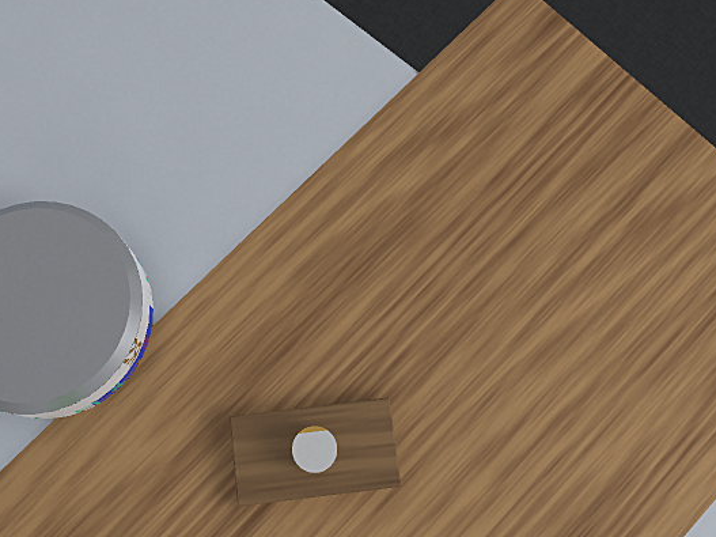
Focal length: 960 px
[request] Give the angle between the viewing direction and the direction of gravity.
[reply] about 12°
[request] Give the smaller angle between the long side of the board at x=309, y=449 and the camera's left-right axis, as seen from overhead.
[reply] about 7°
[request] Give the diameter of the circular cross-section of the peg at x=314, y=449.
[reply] about 18 millimeters
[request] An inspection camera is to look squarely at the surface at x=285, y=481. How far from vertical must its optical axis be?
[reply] about 0°
